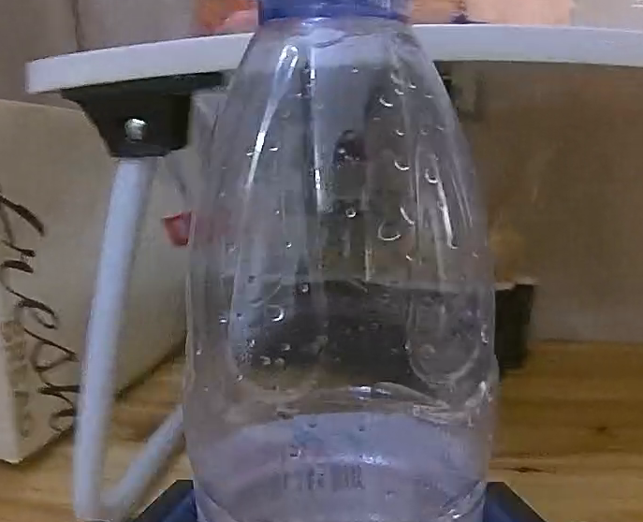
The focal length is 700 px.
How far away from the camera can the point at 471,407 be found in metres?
0.106

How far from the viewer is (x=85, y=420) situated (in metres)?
0.239

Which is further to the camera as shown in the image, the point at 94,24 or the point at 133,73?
the point at 94,24

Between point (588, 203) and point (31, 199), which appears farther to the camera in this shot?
point (588, 203)

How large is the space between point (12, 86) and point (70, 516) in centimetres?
35.3

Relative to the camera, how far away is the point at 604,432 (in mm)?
360

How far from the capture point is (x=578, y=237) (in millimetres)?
459

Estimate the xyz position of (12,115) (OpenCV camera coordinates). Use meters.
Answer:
(-0.163, -0.080, 0.342)

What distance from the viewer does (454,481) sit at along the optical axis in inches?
4.12

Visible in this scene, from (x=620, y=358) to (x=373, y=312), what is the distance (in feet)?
1.363

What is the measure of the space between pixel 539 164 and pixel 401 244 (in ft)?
1.236

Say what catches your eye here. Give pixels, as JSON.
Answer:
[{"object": "water bottle", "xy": [341, 296]}]

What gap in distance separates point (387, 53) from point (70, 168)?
13.20 inches

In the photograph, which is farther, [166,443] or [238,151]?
[166,443]

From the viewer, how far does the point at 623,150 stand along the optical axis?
432 mm

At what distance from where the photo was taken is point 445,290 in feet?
0.335

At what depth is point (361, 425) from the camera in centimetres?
10.0

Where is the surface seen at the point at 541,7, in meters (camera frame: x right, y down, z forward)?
(0.143, -0.170, 0.427)
